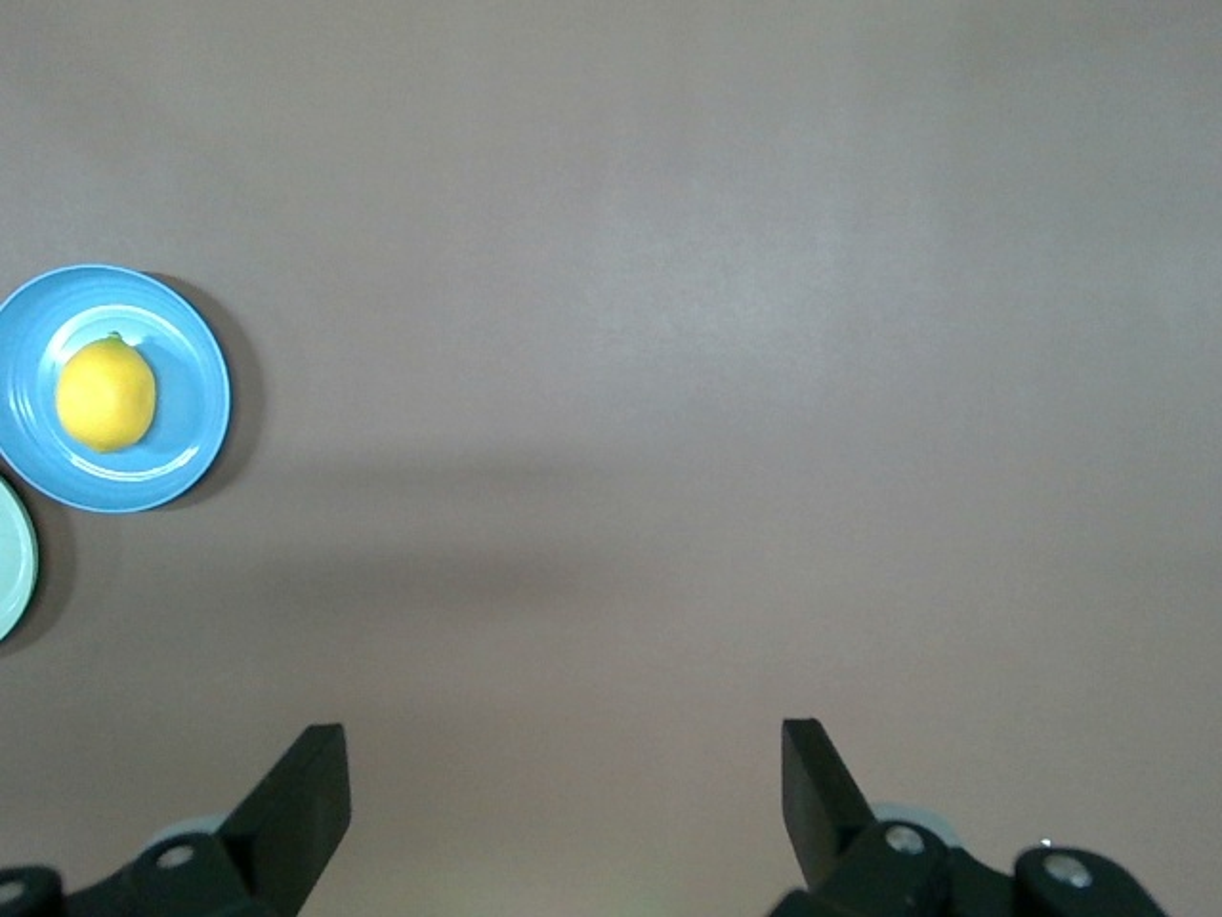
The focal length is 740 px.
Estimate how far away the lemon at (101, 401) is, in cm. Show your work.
True span ≈ 7.6 cm
Edges: (69, 434), (143, 360)
Span in the image = √((143 − 69)² + (434 − 360)²) = 105 px
Distance = focal length × true span / span in the image = 740 × 7.6 / 105 = 53.6 cm
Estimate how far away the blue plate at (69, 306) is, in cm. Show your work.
True span ≈ 19.5 cm
Edges: (115, 268), (115, 511)
Span in the image = 511 − 268 = 243 px
Distance = focal length × true span / span in the image = 740 × 19.5 / 243 = 59.4 cm
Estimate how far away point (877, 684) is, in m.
0.65
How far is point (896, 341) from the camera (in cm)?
61.3
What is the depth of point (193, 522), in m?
0.62
